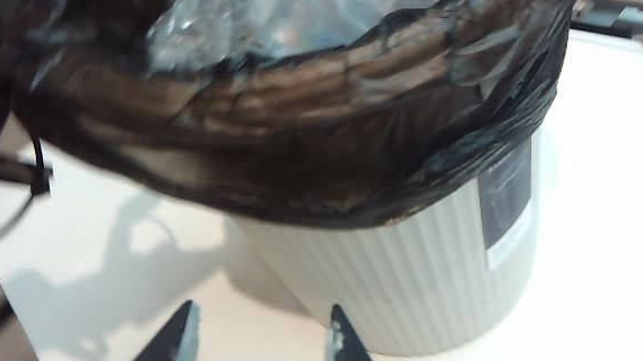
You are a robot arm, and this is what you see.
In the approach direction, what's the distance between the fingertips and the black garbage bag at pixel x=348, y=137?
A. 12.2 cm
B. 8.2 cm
B. 8.2 cm
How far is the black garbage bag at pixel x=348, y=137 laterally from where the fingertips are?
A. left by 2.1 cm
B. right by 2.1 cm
B. right by 2.1 cm
